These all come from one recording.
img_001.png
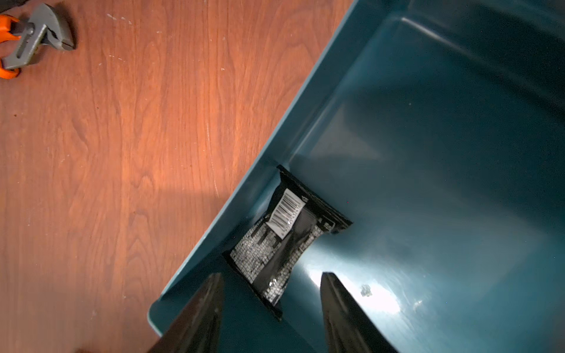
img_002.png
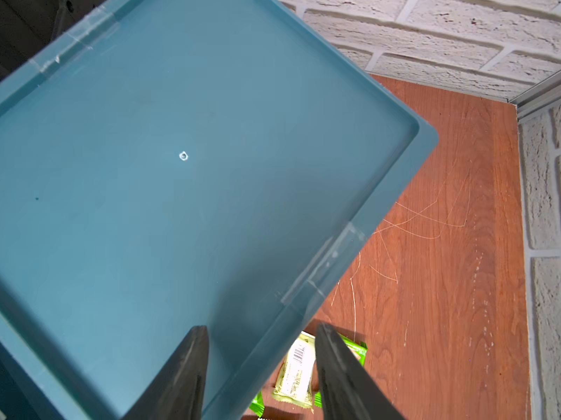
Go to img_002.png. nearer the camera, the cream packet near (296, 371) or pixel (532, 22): The cream packet near (296, 371).
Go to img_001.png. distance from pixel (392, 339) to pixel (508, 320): 0.062 m.
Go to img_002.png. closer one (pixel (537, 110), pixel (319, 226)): Pixel (319, 226).
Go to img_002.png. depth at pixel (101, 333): 0.097 m.
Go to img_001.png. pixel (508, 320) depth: 0.110 m.
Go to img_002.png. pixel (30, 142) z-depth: 0.111 m.
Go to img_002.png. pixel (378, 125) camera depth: 0.136 m.
